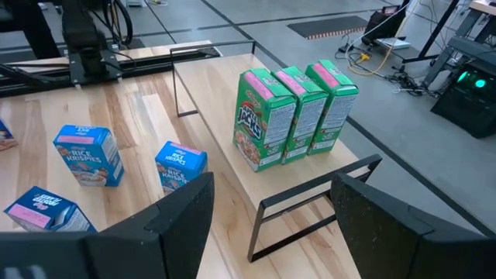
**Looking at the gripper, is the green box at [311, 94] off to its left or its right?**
right

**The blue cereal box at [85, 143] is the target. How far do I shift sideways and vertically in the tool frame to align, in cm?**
left 27.7 cm and down 8.9 cm

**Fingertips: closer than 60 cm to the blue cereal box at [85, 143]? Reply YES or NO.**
YES

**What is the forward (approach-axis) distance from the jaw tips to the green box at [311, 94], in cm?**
around 20.8 cm

